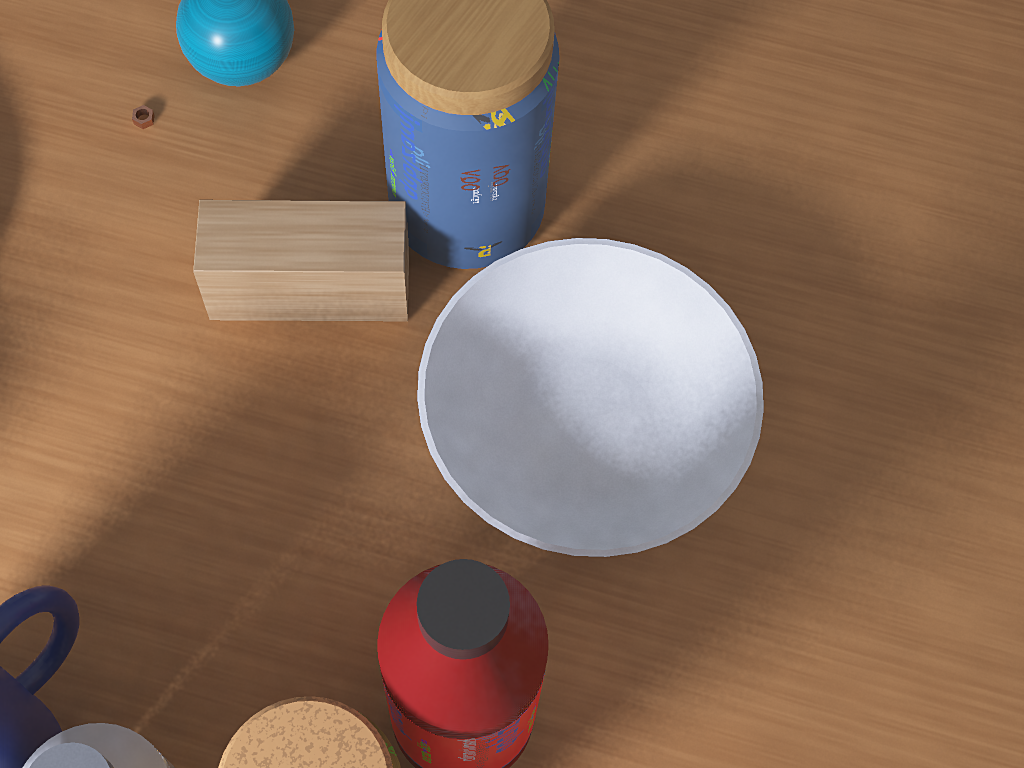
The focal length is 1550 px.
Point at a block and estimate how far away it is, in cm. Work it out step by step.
Pixel: (303, 260)
Edges: (194, 260), (408, 260)
Apparent size = 408 - 194 = 214 px
True size ≈ 9.4 cm
Distance = focal length · true size / apparent size = 1550 · 9.4 / 214 = 68.1 cm
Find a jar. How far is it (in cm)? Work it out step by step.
Pixel: (468, 122)
Edges: (383, 134), (551, 134)
Apparent size = 551 - 383 = 168 px
True size ≈ 7.2 cm
Distance = focal length · true size / apparent size = 1550 · 7.2 / 168 = 66.4 cm
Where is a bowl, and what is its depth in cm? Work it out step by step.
Pixel: (590, 397)
Edges: (421, 363), (760, 431)
Apparent size = √((760 - 421)² + (431 - 363)²) = 346 px
True size ≈ 15.0 cm
Distance = focal length · true size / apparent size = 1550 · 15.0 / 346 = 67.2 cm
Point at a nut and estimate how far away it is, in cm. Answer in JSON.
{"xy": [140, 112], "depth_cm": 76.5}
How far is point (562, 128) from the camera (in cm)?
77.1
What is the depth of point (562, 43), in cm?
79.2
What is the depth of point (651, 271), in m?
0.70
